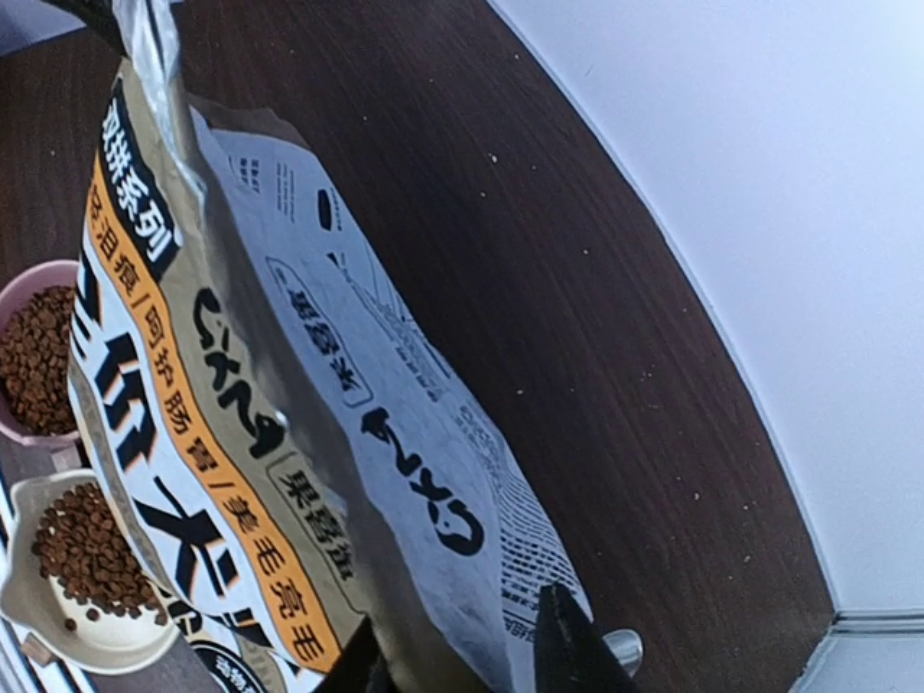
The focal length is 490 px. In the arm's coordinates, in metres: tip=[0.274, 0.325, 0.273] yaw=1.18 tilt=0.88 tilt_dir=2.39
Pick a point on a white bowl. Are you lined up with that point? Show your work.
White bowl: pixel (113, 646)
Where the gripper would land, going straight down: (333, 554)
Gap right in the picture ~ -0.151 m
Gap up in the picture ~ -0.077 m
Picture right, in the arm's axes = (cos(yaw), sin(yaw)) = (cos(1.18), sin(1.18)) = (0.381, 0.925)
Picture up, in the arm's axes = (-sin(yaw), cos(yaw)) = (-0.925, 0.381)
Move = gap right * picture right + gap up * picture up = -0.151 * (0.381, 0.925) + (-0.077) * (-0.925, 0.381) = (0.014, -0.169) m
Goal = tip + move = (0.274, 0.325) + (0.014, -0.169) = (0.288, 0.156) m
Distance to move = sqrt(0.014**2 + (-0.169)**2) = 0.170 m
Lined up (within 0.02 m)? 0.170 >= 0.02, so no
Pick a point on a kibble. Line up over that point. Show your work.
Kibble: pixel (81, 549)
Where the gripper would land, going straight down: (333, 554)
Gap right in the picture ~ -0.171 m
Gap up in the picture ~ -0.015 m
Picture right, in the arm's axes = (cos(yaw), sin(yaw)) = (cos(1.18), sin(1.18)) = (0.381, 0.925)
Picture up, in the arm's axes = (-sin(yaw), cos(yaw)) = (-0.925, 0.381)
Move = gap right * picture right + gap up * picture up = -0.171 * (0.381, 0.925) + (-0.015) * (-0.925, 0.381) = (-0.051, -0.164) m
Goal = tip + move = (0.274, 0.325) + (-0.051, -0.164) = (0.223, 0.161) m
Distance to move = sqrt((-0.051)**2 + (-0.164)**2) = 0.172 m
Lined up before the move (within 0.02 m)? 0.172 >= 0.02, so no
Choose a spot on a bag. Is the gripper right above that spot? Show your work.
Bag: pixel (306, 477)
Where the gripper would land, going straight down: (333, 554)
Gap right in the picture ~ -0.036 m
Gap up in the picture ~ 0.026 m
Picture right, in the arm's axes = (cos(yaw), sin(yaw)) = (cos(1.18), sin(1.18)) = (0.381, 0.925)
Picture up, in the arm's axes = (-sin(yaw), cos(yaw)) = (-0.925, 0.381)
Move = gap right * picture right + gap up * picture up = -0.036 * (0.381, 0.925) + 0.026 * (-0.925, 0.381) = (-0.038, -0.023) m
Goal = tip + move = (0.274, 0.325) + (-0.038, -0.023) = (0.236, 0.302) m
Distance to move = sqrt((-0.038)**2 + (-0.023)**2) = 0.044 m
Lined up (within 0.02 m)? 0.044 >= 0.02, so no
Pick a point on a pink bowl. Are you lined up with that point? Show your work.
Pink bowl: pixel (59, 273)
Where the gripper would land, going straight down: (333, 554)
Gap right in the picture ~ -0.221 m
Gap up in the picture ~ 0.161 m
Picture right, in the arm's axes = (cos(yaw), sin(yaw)) = (cos(1.18), sin(1.18)) = (0.381, 0.925)
Picture up, in the arm's axes = (-sin(yaw), cos(yaw)) = (-0.925, 0.381)
Move = gap right * picture right + gap up * picture up = -0.221 * (0.381, 0.925) + 0.161 * (-0.925, 0.381) = (-0.233, -0.143) m
Goal = tip + move = (0.274, 0.325) + (-0.233, -0.143) = (0.041, 0.182) m
Distance to move = sqrt((-0.233)**2 + (-0.143)**2) = 0.273 m
Lined up (within 0.02 m)? 0.273 >= 0.02, so no
